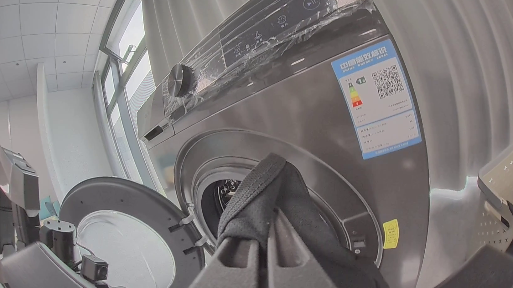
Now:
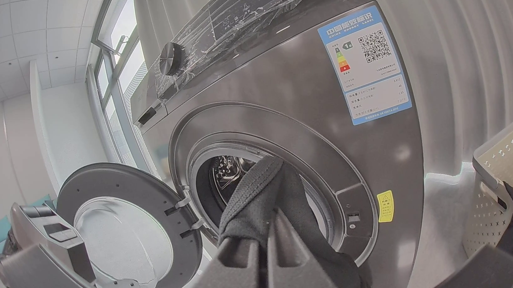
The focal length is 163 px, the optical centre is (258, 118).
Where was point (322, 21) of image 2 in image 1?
[336, 54]
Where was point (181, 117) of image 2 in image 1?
[189, 138]
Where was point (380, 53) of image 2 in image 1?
[393, 88]
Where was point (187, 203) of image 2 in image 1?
[191, 221]
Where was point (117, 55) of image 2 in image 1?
[124, 63]
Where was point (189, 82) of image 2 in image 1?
[197, 106]
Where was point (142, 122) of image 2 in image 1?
[148, 138]
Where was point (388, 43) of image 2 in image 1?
[402, 78]
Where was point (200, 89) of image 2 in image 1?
[209, 113]
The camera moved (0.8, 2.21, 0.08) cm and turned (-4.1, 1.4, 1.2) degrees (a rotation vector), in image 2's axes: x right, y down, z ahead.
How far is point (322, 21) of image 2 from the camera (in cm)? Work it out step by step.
Same point in image 1: (336, 54)
Lens distortion: too large to triangulate
Estimated depth ≈ 14.3 cm
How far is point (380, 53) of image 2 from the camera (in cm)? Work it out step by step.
Same point in image 1: (393, 88)
Lens distortion: too large to triangulate
Estimated depth ≈ 12.6 cm
